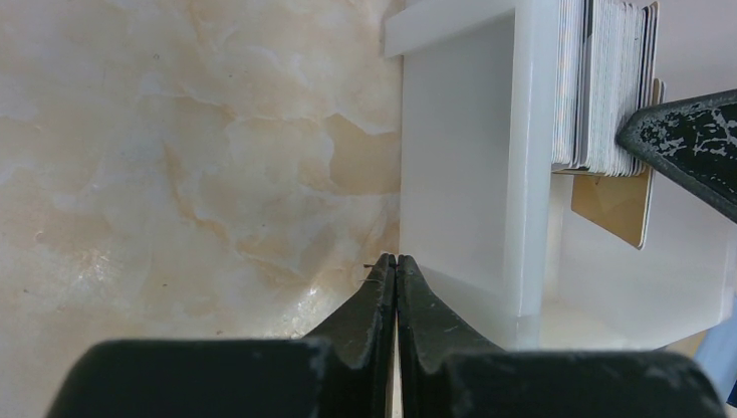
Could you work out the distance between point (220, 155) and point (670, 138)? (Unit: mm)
About 141 mm apart.
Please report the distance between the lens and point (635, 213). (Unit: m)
Close to 0.150 m.
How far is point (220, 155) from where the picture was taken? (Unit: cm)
About 14.8 cm from the camera.
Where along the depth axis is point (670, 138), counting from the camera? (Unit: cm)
It's about 12.1 cm away.
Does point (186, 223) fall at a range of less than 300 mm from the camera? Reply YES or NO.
YES
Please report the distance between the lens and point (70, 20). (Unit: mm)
The camera is 127 mm from point (70, 20).
